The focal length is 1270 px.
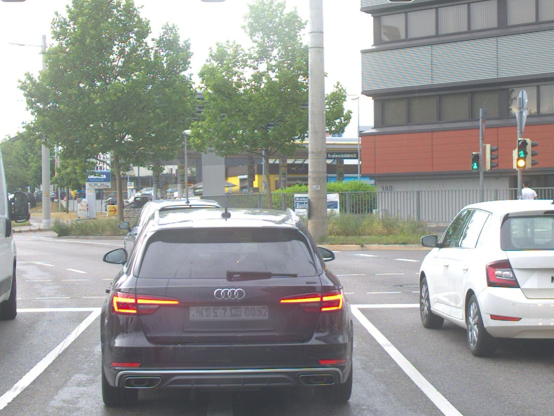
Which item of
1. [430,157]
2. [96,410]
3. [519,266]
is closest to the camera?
[96,410]

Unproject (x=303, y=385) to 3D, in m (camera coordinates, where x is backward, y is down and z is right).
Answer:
(-8.12, 1.13, 0.17)

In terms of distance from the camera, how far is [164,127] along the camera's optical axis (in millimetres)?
51643

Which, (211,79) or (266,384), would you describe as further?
(211,79)

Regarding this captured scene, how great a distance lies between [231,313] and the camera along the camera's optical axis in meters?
8.10

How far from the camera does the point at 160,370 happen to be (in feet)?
26.6

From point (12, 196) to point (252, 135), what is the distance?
3286 centimetres

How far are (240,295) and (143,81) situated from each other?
146 feet

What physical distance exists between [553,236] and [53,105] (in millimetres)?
46069

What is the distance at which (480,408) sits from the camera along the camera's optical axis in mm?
9037

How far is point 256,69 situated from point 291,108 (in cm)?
219

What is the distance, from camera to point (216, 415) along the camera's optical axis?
26.8 ft

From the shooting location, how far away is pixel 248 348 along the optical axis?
8.04 m

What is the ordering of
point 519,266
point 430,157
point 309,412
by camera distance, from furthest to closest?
point 430,157 → point 519,266 → point 309,412

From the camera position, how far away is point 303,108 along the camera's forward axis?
1781 inches

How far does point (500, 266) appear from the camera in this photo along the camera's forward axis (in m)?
11.3

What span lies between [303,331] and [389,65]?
53228 mm

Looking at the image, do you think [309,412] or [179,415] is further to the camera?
[309,412]

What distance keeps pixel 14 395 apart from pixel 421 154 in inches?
1987

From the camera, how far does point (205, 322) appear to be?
26.6 ft

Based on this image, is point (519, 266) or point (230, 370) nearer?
point (230, 370)

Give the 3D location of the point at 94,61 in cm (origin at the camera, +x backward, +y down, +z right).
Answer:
(-5297, -608, -763)

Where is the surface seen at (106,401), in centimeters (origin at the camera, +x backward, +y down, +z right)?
(-815, 123, -110)
